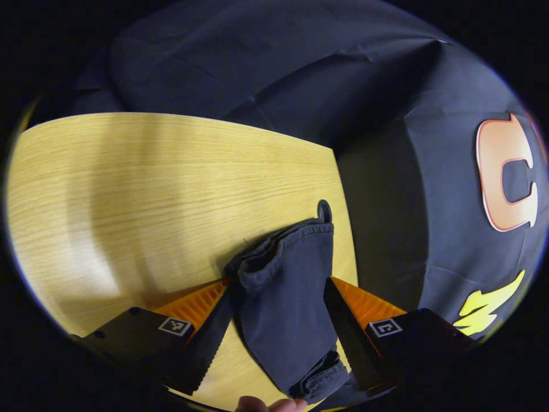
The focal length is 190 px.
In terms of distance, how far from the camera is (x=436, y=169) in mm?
238

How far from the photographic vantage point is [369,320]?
0.237ft

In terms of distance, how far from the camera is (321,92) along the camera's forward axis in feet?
1.204

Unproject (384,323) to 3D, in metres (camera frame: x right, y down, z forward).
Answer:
(0.054, 0.068, 0.062)

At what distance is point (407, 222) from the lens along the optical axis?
0.294 meters

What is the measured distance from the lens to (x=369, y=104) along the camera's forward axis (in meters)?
0.308

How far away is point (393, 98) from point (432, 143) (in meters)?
0.138

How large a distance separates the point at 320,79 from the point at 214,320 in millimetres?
527

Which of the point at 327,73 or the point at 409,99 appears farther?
the point at 327,73

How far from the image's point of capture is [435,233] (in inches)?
10.04

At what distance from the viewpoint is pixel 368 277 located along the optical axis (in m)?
0.381

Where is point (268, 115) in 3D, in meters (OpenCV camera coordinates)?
(-0.021, -0.300, 0.478)

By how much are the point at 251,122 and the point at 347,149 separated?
0.311 metres

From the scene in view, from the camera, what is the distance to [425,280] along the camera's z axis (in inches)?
10.55

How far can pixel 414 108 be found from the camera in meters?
0.231

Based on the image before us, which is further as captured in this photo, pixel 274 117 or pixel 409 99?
pixel 274 117

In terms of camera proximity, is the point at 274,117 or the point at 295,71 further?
the point at 274,117

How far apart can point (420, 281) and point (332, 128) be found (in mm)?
455

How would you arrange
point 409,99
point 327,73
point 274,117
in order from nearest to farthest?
point 409,99 → point 327,73 → point 274,117

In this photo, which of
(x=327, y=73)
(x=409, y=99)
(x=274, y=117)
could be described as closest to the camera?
(x=409, y=99)

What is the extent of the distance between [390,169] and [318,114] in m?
0.234

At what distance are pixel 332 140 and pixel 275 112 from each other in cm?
19.9

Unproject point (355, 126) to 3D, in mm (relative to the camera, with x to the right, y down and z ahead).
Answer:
(177, -204, 344)
